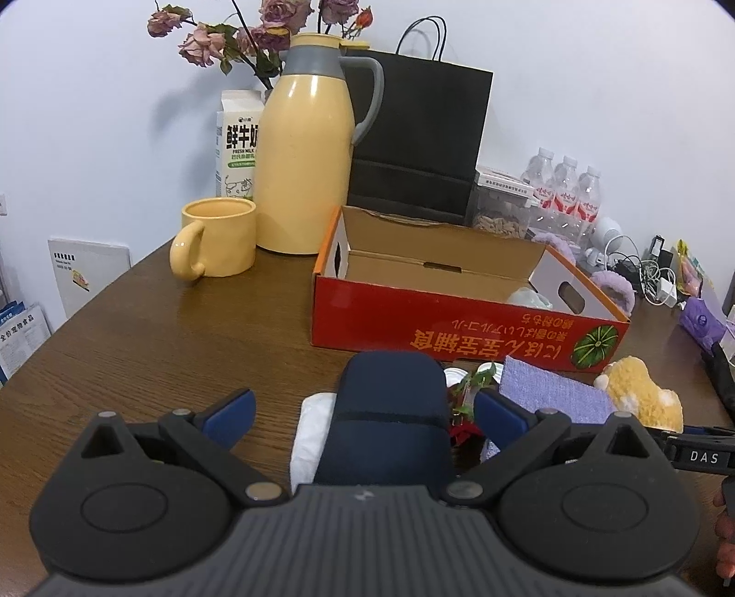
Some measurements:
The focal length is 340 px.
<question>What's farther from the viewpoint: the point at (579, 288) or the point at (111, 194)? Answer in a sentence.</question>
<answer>Ranking the point at (579, 288) and the point at (111, 194) by depth, the farther comes out as the point at (111, 194).</answer>
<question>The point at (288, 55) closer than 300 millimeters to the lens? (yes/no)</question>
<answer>no</answer>
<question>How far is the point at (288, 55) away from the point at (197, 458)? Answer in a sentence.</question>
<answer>distance from the point at (288, 55) to the point at (197, 458) is roughly 481 millimeters</answer>
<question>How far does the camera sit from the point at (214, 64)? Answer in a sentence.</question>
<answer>Measured from the camera, the point at (214, 64) is 546 millimeters away.</answer>
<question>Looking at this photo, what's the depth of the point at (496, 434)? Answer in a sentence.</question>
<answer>The camera is separated from the point at (496, 434) by 116 millimeters.</answer>
